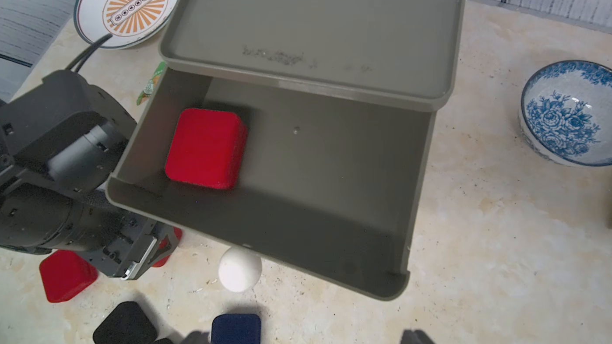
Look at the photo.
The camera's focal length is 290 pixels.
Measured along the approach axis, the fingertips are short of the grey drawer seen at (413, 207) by 7 cm.
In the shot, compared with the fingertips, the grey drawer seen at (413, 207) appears higher.
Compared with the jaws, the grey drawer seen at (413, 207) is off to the right.
